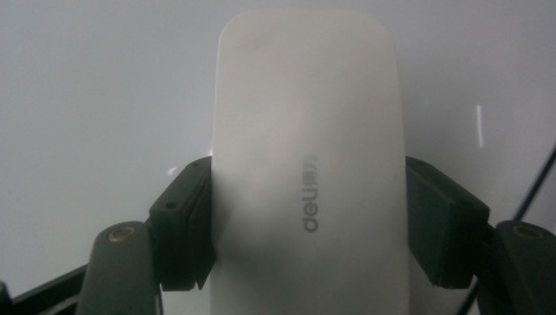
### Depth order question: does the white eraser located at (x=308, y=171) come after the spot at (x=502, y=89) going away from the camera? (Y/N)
N

